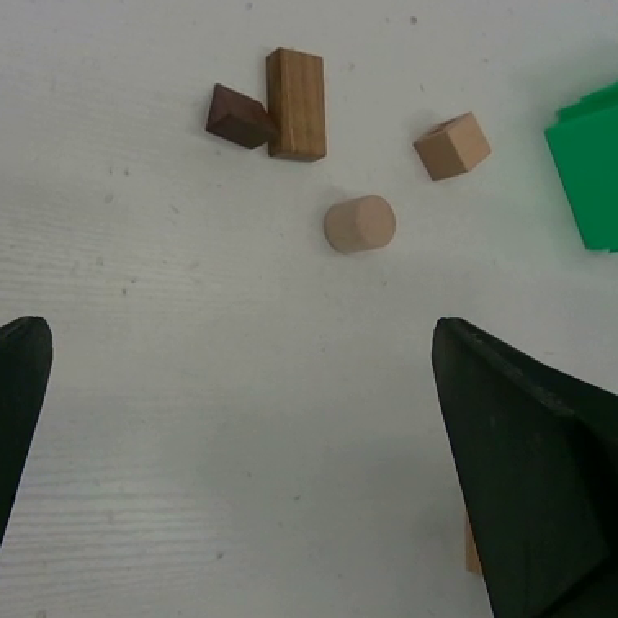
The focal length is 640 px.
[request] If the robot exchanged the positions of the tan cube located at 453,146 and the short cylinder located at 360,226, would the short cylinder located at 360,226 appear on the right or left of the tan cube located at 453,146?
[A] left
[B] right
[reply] [B]
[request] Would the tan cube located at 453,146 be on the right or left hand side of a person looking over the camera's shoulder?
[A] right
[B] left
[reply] [A]
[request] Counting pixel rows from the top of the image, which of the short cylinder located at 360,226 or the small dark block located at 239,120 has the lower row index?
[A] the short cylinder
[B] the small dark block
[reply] [B]
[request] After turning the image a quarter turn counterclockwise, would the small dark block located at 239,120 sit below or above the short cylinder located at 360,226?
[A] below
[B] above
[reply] [A]
